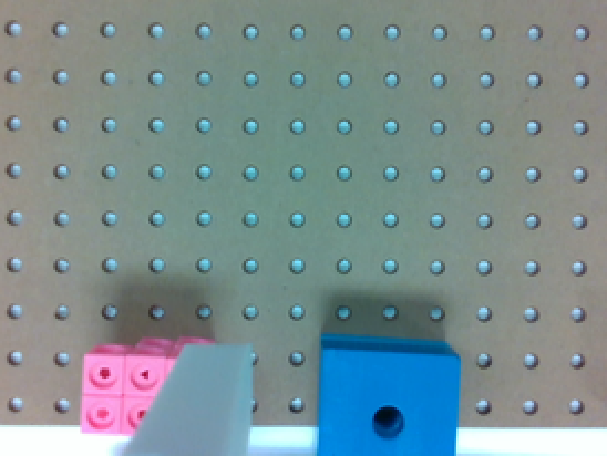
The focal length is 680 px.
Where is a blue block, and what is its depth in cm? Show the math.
Position in the image: (388, 399)
Edges: (319, 394), (458, 398)
Apparent size = √((458 - 319)² + (398 - 394)²) = 139 px
True size ≈ 6.7 cm
Depth = focal length · true size / apparent size = 680 · 6.7 / 139 = 32.8 cm
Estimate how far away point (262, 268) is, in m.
0.36
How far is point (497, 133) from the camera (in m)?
0.36
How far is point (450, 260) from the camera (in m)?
0.36
